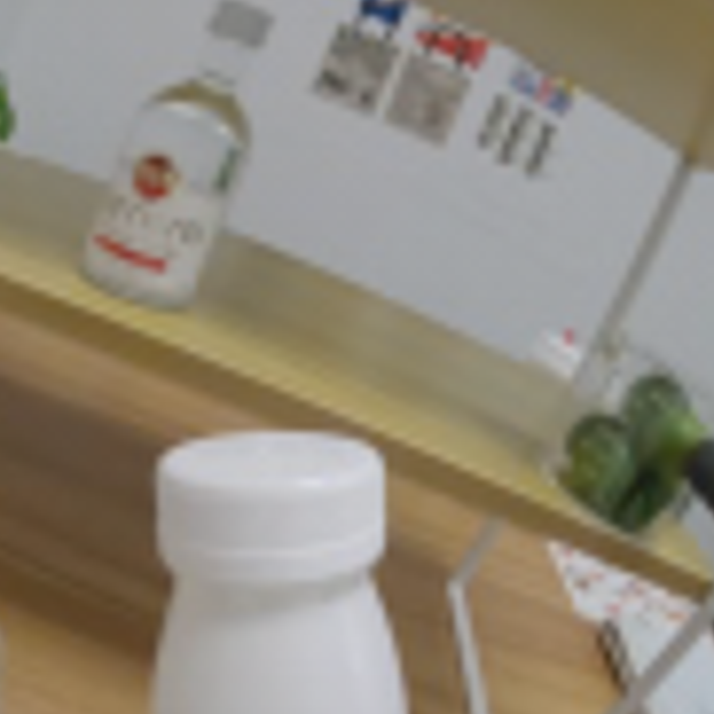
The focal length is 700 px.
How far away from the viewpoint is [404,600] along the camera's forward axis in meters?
0.412

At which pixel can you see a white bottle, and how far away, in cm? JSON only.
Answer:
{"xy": [270, 710], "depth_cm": 8.8}

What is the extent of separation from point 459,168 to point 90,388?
5.515ft

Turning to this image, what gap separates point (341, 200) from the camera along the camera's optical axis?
1.993m

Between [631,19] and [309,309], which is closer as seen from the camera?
[631,19]

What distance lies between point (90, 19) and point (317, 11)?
2.238ft

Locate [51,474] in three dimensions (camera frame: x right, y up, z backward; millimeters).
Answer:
(-175, -66, -362)

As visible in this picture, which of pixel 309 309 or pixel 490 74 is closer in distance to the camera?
pixel 309 309

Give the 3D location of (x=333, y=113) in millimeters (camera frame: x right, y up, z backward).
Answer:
(-52, 711, -1914)

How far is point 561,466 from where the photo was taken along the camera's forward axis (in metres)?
0.225

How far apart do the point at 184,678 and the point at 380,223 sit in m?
1.977

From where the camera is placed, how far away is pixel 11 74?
182.5cm

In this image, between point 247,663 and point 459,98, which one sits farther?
point 459,98

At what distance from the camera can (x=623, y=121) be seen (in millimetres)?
1934

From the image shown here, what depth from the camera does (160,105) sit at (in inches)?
7.43

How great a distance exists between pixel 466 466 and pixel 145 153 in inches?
5.23

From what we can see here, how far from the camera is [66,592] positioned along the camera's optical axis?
0.286 m

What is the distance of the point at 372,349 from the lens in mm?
274
